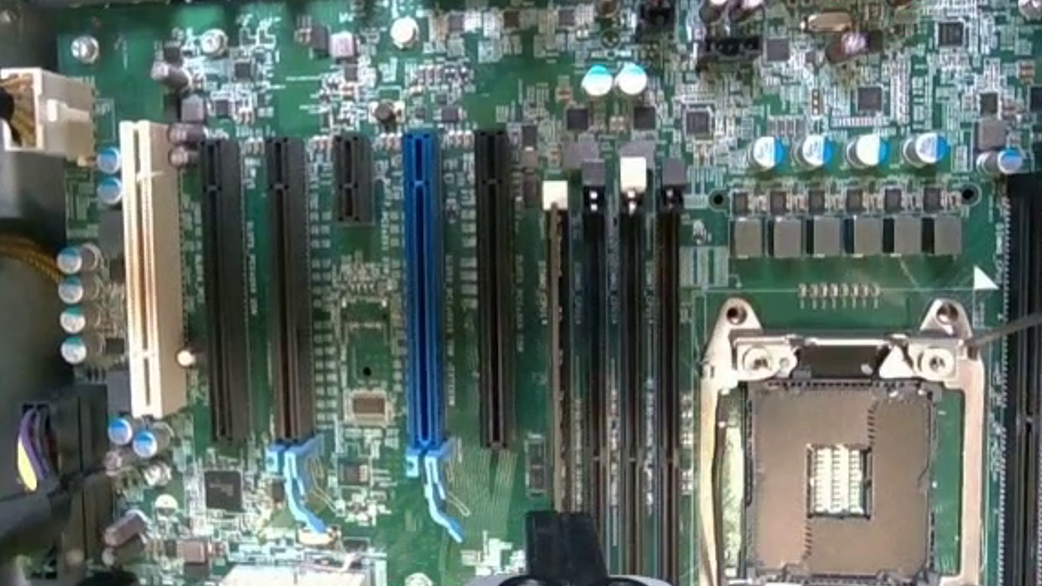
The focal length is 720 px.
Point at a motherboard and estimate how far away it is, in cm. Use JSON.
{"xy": [449, 261], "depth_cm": 21.2}
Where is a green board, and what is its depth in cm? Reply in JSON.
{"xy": [500, 53], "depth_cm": 20.7}
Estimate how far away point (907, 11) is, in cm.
19.3
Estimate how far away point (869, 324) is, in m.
0.199
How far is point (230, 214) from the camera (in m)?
0.212
